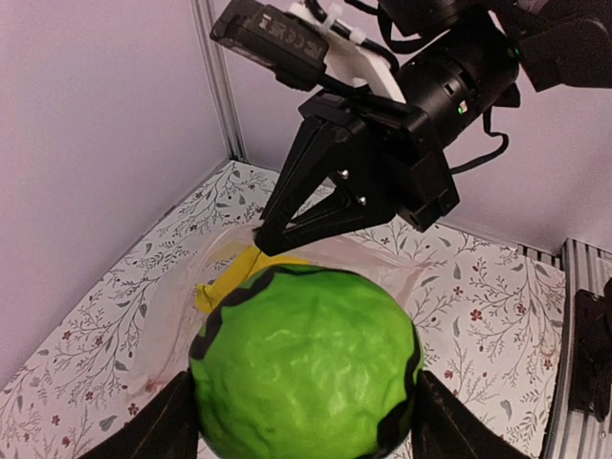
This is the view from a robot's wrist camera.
Question: Give me the depth of the spot at (168, 39).
Answer: About 49.4 centimetres

Question: For this image, is the spot at (143, 228) less than 30 centimetres away from the camera?
Answer: No

Question: Please compute the straight-line distance between the spot at (387, 281) and the spot at (117, 351).
Answer: About 41.0 centimetres

Question: Is the spot at (117, 351) or the spot at (287, 296) the nearer one?
Answer: The spot at (287, 296)

Question: Compute the depth of the spot at (314, 248) in camera coordinates.
Answer: About 50.5 centimetres

